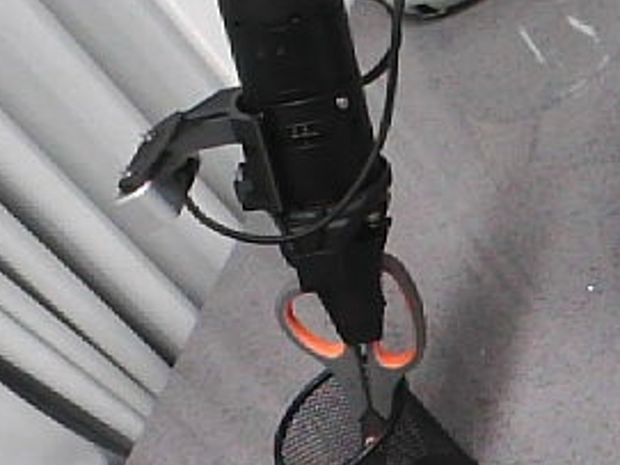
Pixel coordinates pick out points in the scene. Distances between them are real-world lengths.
Q: distance between point <470, 99> and point <252, 436>?
The actual distance between point <470, 99> and point <252, 436> is close to 37.8cm.
How far away does point <332, 90> sit from the point where this was shot?
The camera sees point <332, 90> at a depth of 50.5cm.
What is the range offset of point <470, 99> behind point <559, 163>?
From the camera, point <470, 99> is more distant than point <559, 163> by 17.0cm.
